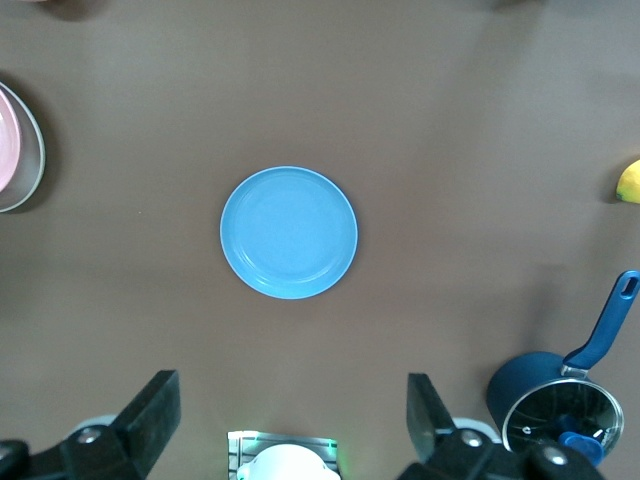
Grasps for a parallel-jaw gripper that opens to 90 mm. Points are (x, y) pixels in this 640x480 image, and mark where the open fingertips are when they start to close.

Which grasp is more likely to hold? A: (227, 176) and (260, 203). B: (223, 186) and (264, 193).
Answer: A

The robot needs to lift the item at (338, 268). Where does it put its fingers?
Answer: [[293, 271], [308, 299]]

